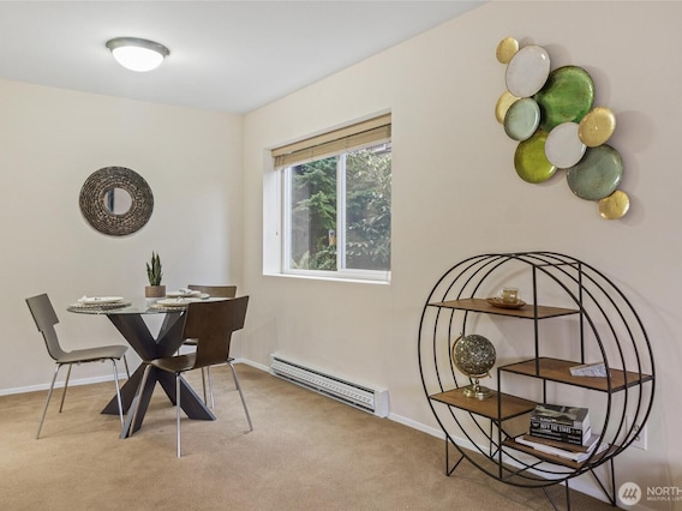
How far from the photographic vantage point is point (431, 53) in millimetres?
2811

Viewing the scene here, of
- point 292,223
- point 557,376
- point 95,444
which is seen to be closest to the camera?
point 557,376

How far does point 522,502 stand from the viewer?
2069mm

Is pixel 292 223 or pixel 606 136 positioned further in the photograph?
pixel 292 223

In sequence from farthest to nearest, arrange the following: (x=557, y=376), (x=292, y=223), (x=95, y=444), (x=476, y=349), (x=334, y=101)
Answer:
(x=292, y=223) > (x=334, y=101) > (x=95, y=444) > (x=476, y=349) > (x=557, y=376)

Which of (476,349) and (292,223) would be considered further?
(292,223)

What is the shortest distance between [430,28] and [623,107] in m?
1.22

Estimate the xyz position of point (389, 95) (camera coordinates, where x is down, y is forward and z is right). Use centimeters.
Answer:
(-99, 310, 30)

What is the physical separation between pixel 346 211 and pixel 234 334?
1703mm

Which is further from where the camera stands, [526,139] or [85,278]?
[85,278]

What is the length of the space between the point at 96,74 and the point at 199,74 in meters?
0.72

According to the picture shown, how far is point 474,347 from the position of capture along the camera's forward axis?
2.28m

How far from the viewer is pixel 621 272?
6.62 feet

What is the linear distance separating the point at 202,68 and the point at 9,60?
3.98 ft

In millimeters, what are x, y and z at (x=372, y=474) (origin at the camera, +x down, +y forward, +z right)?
(1017, 2335, 148)

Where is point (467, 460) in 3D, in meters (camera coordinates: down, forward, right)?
(0.96, 2.35, 0.59)

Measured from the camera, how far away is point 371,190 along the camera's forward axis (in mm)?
3508

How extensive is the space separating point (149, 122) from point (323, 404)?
2.75 meters

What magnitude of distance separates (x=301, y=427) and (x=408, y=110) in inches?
77.0

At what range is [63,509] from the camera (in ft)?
6.67

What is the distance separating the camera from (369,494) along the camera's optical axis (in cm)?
215

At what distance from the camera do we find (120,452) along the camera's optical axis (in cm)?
259

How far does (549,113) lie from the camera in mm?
2191
